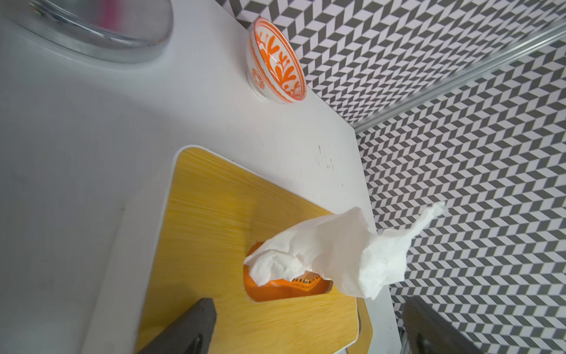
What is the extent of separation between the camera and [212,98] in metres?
0.268

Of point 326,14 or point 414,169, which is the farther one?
point 414,169

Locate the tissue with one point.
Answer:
[337,251]

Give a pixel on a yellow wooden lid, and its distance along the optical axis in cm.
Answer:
(214, 220), 11.3 cm

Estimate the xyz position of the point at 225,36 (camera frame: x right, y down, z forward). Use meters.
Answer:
(-0.123, -0.236, 0.322)

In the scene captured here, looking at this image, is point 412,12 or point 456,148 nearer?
point 412,12

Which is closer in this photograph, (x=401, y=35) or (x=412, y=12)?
(x=412, y=12)

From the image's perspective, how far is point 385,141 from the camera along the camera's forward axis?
76.1 cm

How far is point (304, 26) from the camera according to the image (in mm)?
384

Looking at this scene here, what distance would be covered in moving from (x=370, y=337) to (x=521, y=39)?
2.674 feet

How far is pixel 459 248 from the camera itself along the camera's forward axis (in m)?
0.629

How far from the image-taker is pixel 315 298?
172 mm

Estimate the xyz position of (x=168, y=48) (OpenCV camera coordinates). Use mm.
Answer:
(-155, -156, 232)

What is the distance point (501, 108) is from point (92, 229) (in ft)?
2.948

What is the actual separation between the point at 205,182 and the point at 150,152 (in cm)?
12.0

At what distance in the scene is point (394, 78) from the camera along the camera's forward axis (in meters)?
0.579

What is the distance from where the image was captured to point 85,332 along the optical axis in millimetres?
130

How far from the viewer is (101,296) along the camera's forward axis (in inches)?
5.35

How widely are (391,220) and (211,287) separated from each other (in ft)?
2.472
